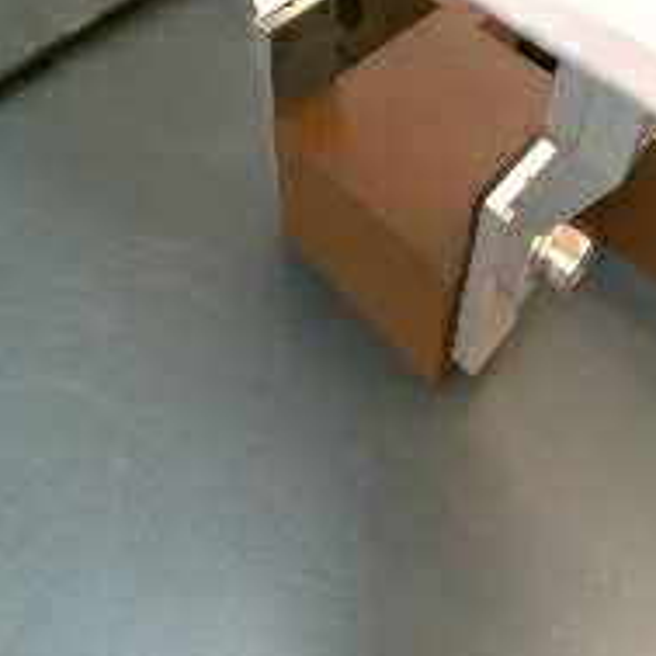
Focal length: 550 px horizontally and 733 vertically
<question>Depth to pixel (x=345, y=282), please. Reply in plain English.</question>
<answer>From the lens, pixel (x=345, y=282) is about 6.1 inches away.</answer>
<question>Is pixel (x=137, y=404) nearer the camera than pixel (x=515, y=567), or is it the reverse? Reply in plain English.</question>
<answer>Looking at pixel (x=137, y=404) and pixel (x=515, y=567), the camera sits closer to pixel (x=515, y=567).</answer>
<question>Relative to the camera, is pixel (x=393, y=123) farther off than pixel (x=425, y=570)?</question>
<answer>Yes.</answer>
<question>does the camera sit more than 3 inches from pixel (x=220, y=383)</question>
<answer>Yes.</answer>
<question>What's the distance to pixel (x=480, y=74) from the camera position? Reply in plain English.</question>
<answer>Seen from the camera, pixel (x=480, y=74) lies at a depth of 6.9 inches.</answer>
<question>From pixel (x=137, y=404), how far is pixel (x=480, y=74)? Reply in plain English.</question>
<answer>A straight line from pixel (x=137, y=404) to pixel (x=480, y=74) would be 5.1 inches long.</answer>
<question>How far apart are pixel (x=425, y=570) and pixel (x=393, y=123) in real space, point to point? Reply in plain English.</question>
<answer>The Euclidean distance from pixel (x=425, y=570) to pixel (x=393, y=123) measures 3.8 inches.</answer>
